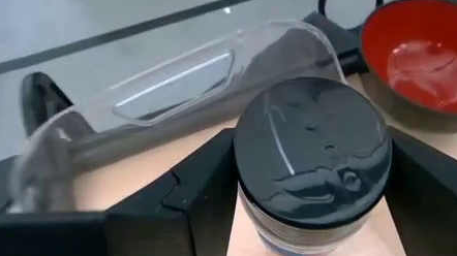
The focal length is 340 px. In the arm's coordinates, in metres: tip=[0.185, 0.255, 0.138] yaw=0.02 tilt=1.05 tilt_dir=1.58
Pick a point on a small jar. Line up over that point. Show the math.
Small jar: at (312, 148)
Spot straight below the gripper: (304, 138)
Offset right in the image ~ 0.000 m
Offset up in the image ~ -0.015 m
Image right, in the arm's axes = (cos(yaw), sin(yaw)) = (cos(0.02), sin(0.02)) = (1.000, 0.020)
Image up, in the arm's axes = (-sin(yaw), cos(yaw)) = (-0.020, 1.000)
Move = offset right * image right + offset up * image up = 0.000 * (1.000, 0.020) + (-0.015) * (-0.020, 1.000) = (0.000, -0.015) m
New position = tip + move = (0.185, 0.255) + (0.000, -0.015) = (0.185, 0.240) m
Distance to move = sqrt(0.000**2 + (-0.015)**2) = 0.015 m
Lined up before moving (within 0.02 m)? 0.015 < 0.02, so yes
